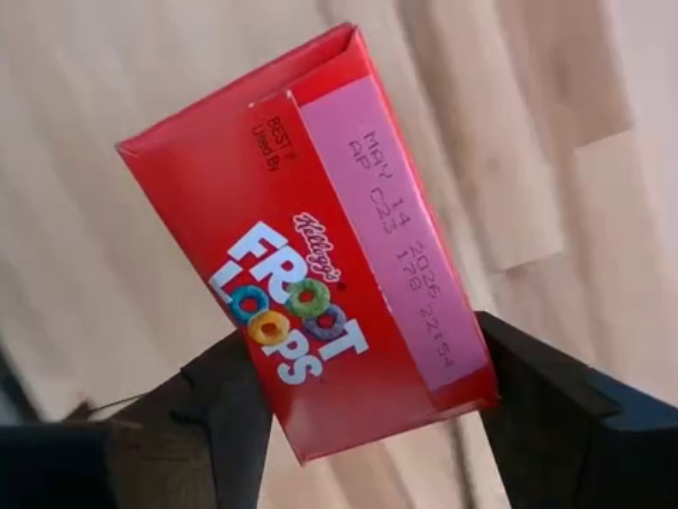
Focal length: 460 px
### how far away is pixel (30, 238) from the camera in this shot
It's roughly 23.7 centimeters from the lens.

### Let me know the depth of pixel (343, 351).
That's 8.0 centimeters.

### For pixel (102, 286) and pixel (343, 217), whose distance to the camera is larger?
Pixel (102, 286), it's more distant.

### Tell me the distance from the camera to pixel (274, 217).
Roughly 7.4 centimeters.

### How far does pixel (102, 286) sit from pixel (256, 441)?
Roughly 19.0 centimeters.

